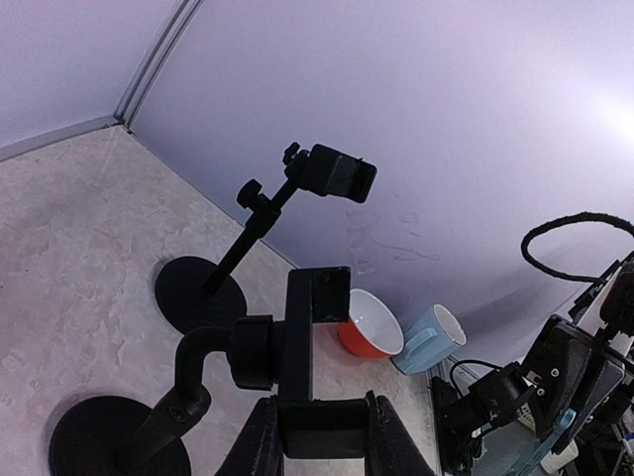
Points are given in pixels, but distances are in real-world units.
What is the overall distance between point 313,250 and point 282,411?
22.17 inches

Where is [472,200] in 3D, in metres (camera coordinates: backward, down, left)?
(-0.564, -0.065, -0.266)

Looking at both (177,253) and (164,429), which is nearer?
(164,429)

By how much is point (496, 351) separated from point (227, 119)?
0.731m

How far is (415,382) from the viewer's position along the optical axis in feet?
1.817

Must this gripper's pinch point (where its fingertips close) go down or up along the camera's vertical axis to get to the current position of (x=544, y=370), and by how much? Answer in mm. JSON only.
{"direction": "down", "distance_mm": 53}

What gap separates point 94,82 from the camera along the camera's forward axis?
1.387ft

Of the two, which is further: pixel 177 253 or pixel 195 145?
pixel 195 145

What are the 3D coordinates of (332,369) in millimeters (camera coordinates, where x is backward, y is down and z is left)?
(-447, 175, -19)

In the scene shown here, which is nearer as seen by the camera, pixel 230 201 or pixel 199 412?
pixel 199 412

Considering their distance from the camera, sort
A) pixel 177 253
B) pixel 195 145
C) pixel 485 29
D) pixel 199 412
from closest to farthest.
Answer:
pixel 199 412
pixel 177 253
pixel 485 29
pixel 195 145

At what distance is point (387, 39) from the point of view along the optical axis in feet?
1.553

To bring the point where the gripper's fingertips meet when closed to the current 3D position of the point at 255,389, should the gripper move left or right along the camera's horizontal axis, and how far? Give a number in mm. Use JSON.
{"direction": "left", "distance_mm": 23}

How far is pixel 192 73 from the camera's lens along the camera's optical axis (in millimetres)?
534

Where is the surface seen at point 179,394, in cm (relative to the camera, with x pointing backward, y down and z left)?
(-13.3, 6.7, 5.9)

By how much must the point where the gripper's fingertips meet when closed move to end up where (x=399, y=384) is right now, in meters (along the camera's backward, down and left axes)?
(-0.425, 0.183, -0.130)

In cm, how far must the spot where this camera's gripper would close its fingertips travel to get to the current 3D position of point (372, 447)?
2.7

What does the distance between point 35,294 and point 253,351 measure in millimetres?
268

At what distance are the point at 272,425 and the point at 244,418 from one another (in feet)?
0.897

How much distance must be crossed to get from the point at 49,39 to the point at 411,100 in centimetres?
51.8

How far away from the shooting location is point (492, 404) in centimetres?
42.9

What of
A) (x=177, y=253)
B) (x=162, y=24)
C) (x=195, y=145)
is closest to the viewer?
(x=177, y=253)

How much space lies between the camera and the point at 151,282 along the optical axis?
35.1 centimetres

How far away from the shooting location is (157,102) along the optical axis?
0.562 meters

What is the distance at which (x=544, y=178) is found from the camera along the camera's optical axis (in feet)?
1.719

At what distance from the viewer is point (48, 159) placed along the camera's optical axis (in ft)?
1.140

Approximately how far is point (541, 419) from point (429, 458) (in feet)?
1.043
